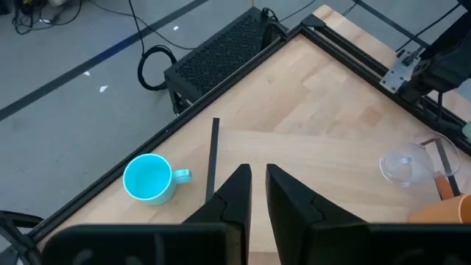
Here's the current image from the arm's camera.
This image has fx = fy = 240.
Align with the orange cup at (450,212): left or right?
Answer: right
What is the depth gap between the gripper fingertips and the orange cup at (450,212), along the approach direction only (meters)? Digits only.
Answer: 0.162
Side of the light-blue mug at (151,180) with respect to the end effector: left or right?
Answer: left
How far should I advance the hand so its fingertips are level with the light-blue mug at (151,180) (meters)? Digits only.
Answer: 0.330
